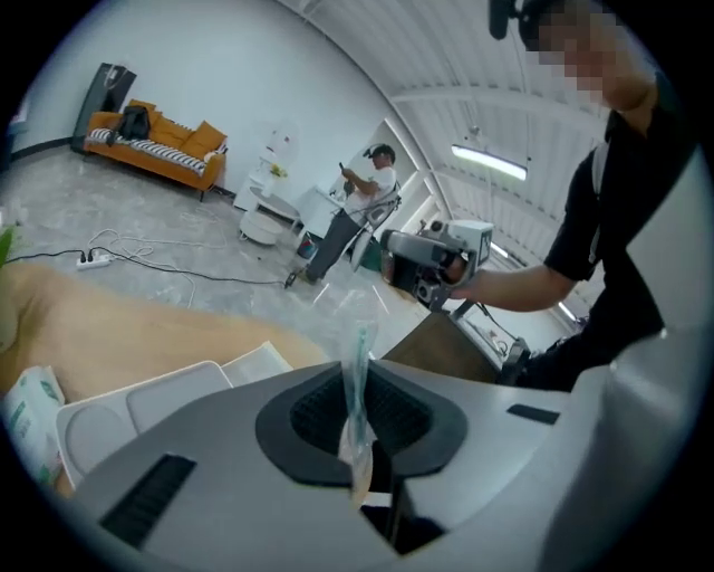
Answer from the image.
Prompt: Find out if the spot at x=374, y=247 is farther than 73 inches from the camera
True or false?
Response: true

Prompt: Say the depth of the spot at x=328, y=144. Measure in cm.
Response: Close to 230.8 centimetres.

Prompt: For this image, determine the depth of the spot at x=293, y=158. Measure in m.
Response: The depth is 2.200 metres.

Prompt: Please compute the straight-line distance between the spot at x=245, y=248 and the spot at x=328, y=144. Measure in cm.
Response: Estimated: 218.3 centimetres.

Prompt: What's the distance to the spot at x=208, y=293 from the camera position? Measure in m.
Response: I'd say 0.868 metres.

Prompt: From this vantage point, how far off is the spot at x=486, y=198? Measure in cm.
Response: Depth: 304.1 centimetres.

